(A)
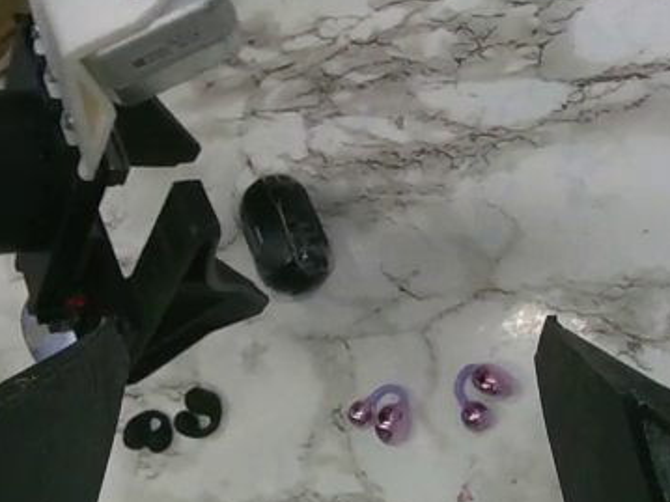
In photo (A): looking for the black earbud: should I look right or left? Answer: left
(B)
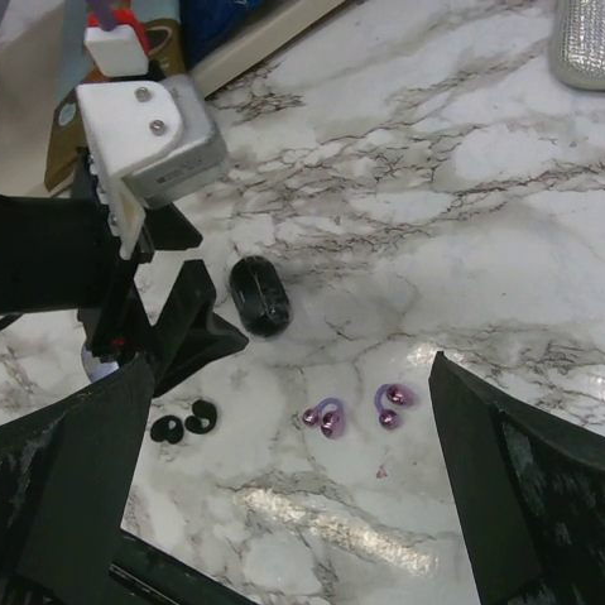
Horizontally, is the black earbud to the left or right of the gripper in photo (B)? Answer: left
